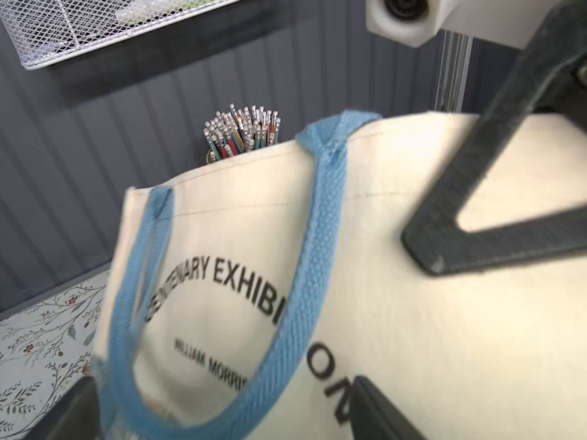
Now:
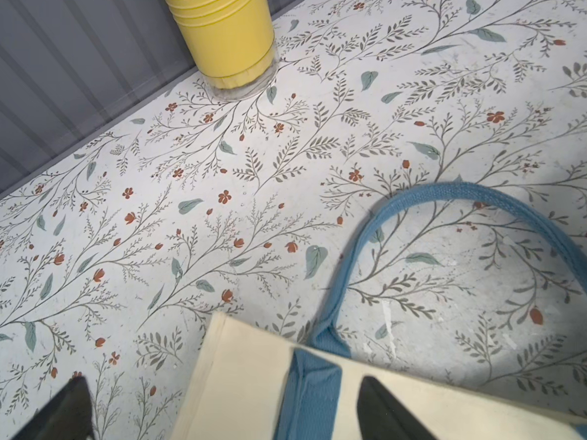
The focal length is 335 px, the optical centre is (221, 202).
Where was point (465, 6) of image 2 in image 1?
hidden
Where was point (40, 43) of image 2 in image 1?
[105, 185]
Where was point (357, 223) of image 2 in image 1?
hidden
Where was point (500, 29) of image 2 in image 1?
hidden
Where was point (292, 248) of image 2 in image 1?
hidden
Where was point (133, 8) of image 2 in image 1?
[179, 169]
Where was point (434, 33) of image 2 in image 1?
hidden
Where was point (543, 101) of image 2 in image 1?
hidden
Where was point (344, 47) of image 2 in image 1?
hidden
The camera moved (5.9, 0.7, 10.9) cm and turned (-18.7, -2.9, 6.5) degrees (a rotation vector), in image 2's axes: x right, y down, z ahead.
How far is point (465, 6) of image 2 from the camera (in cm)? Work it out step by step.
Match in image 1: hidden, so can't triangulate
Estimated depth ~ 40.2 cm
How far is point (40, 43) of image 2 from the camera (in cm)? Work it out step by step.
Match in image 1: (105, 185)
Lens distortion: small, but non-square pixels can throw off triangulation
Estimated depth ~ 46.1 cm
